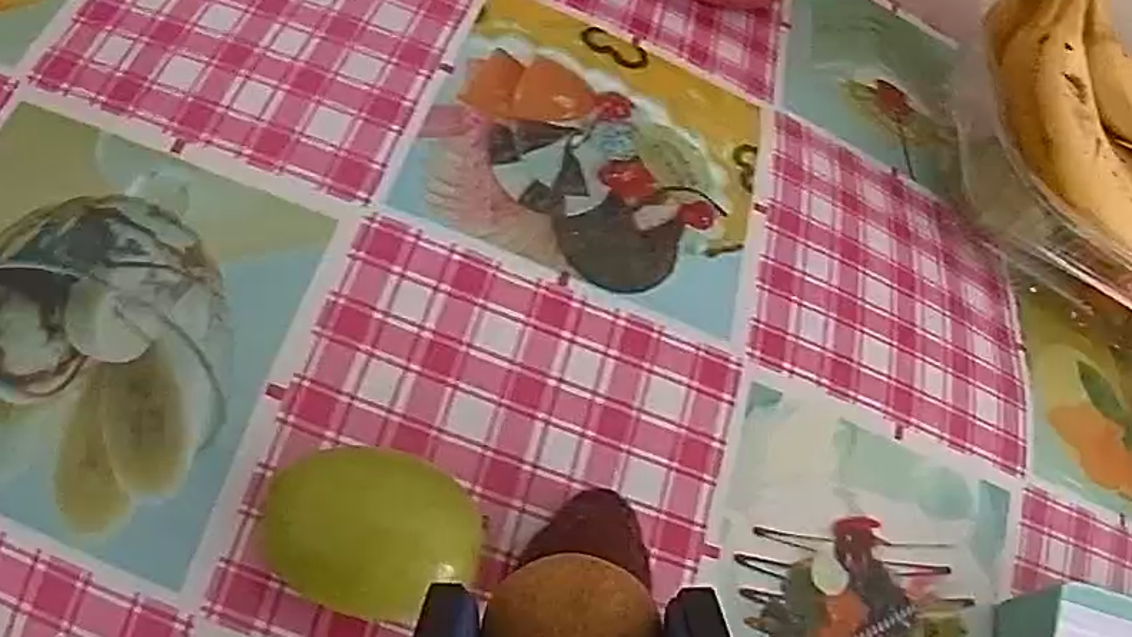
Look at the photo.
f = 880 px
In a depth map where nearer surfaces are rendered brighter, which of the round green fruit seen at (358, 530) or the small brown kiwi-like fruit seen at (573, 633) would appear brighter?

the small brown kiwi-like fruit

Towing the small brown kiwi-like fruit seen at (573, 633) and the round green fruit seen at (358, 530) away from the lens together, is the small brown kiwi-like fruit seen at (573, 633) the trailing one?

yes

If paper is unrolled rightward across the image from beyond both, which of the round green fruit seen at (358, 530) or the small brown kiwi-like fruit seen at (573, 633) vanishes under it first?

the round green fruit

